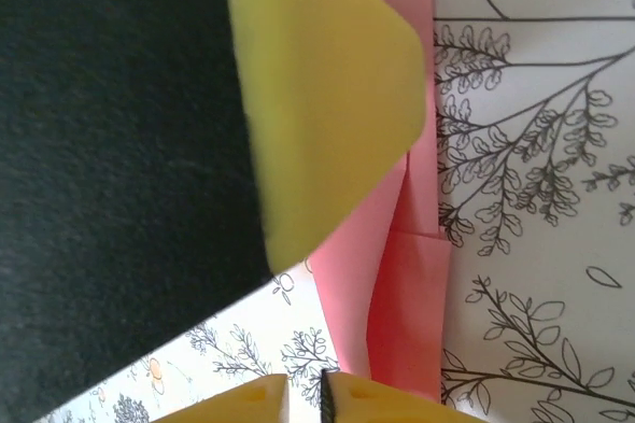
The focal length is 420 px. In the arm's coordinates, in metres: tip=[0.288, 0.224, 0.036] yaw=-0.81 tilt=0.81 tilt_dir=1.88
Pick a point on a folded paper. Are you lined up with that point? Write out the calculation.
Folded paper: pixel (407, 307)
Where the gripper would land, going straight down: (367, 358)
Error right in the picture: about 0.012 m
Error up in the picture: about 0.017 m
Picture right, in the arm's axes = (cos(yaw), sin(yaw)) = (cos(-0.81), sin(-0.81)) = (0.689, -0.724)
Picture up, in the arm's axes = (-sin(yaw), cos(yaw)) = (0.724, 0.689)
Move = error right * picture right + error up * picture up = 0.012 * (0.689, -0.724) + 0.017 * (0.724, 0.689) = (0.021, 0.003) m
Goal = tip + move = (0.288, 0.224) + (0.021, 0.003) = (0.309, 0.227) m
Distance to move = sqrt(0.021^2 + 0.003^2) = 0.021 m
Lined up (within 0.02 m)? 0.021 >= 0.02, so no
